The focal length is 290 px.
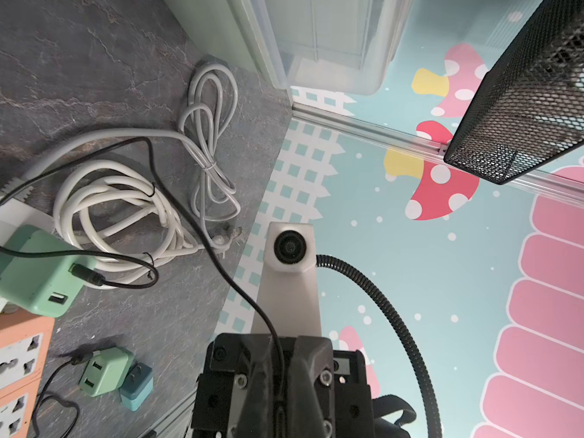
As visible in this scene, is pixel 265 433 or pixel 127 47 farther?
pixel 127 47

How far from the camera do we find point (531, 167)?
1.166ft

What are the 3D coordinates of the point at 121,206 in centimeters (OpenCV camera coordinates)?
(-18.1, -1.3, 29.8)

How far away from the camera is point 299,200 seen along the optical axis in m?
0.811

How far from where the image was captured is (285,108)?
0.719m

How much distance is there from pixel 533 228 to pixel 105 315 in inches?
34.44

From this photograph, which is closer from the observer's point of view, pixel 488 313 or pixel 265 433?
pixel 265 433

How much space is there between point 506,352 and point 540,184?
37.4 cm

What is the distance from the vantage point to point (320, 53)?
0.896 ft

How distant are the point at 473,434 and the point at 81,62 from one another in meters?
0.900

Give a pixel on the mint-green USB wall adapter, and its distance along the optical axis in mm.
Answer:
[36, 270], 167 mm

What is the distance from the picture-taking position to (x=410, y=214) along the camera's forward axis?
0.758 meters

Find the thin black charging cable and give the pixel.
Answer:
(220, 270)

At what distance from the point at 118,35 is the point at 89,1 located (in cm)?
3.1

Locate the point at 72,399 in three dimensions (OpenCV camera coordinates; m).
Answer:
(-0.249, 0.190, 0.317)

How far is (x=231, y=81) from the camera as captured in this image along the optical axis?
15.98 inches

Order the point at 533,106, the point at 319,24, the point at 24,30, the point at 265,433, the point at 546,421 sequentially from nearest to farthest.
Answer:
1. the point at 265,433
2. the point at 24,30
3. the point at 319,24
4. the point at 533,106
5. the point at 546,421

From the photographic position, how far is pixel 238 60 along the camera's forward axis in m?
0.301

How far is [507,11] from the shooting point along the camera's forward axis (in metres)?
0.394
